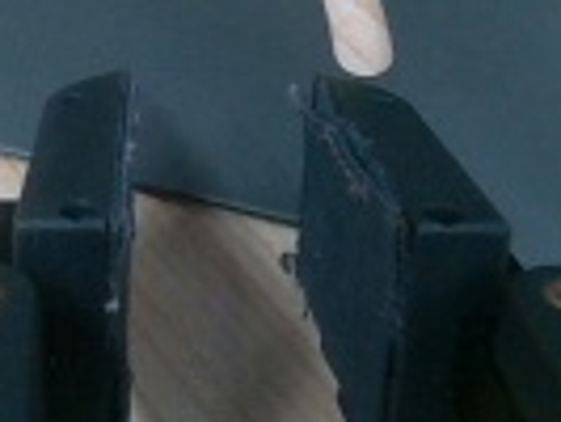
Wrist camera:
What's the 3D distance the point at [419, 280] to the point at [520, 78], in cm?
approx 6.2 centimetres

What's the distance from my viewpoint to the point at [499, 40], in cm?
About 12.9 centimetres from the camera.

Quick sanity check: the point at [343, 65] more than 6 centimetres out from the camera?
Yes.

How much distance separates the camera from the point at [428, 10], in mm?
The camera is 130 millimetres from the point at [428, 10].

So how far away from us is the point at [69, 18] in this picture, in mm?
About 123 millimetres.

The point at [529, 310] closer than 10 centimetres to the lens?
Yes.

